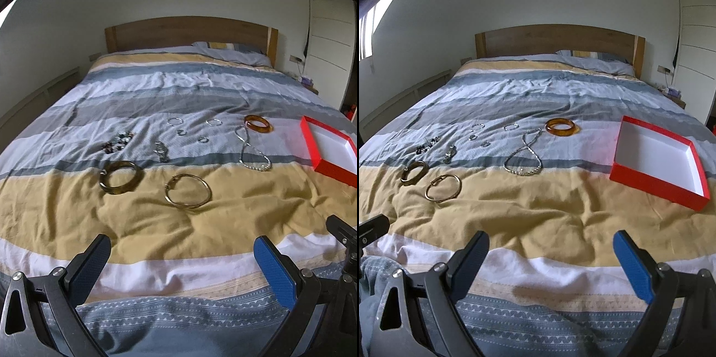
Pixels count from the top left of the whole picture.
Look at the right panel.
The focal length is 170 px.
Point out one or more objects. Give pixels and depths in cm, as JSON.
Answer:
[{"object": "empty red box", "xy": [660, 162], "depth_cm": 29.3}]

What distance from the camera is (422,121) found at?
51.5 cm

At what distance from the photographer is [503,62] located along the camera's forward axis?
122.0 centimetres

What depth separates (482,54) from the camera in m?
1.466

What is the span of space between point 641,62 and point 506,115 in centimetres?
177.1

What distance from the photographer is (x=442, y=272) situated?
63 millimetres

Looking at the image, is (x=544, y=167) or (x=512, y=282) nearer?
(x=512, y=282)

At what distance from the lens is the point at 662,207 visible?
0.704 feet

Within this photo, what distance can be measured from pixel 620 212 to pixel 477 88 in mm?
890

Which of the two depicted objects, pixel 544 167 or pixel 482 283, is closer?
pixel 482 283

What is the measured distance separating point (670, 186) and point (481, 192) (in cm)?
29.8

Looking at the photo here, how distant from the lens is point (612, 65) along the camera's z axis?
1175 mm

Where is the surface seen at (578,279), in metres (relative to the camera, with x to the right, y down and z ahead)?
(0.039, 0.101, 0.142)

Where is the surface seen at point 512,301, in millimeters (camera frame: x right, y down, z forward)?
(-26, 110, 122)

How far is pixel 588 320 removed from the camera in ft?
0.375

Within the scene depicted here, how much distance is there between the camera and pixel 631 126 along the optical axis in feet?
1.169

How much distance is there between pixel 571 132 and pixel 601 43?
1.629 meters

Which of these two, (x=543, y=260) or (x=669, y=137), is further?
(x=669, y=137)
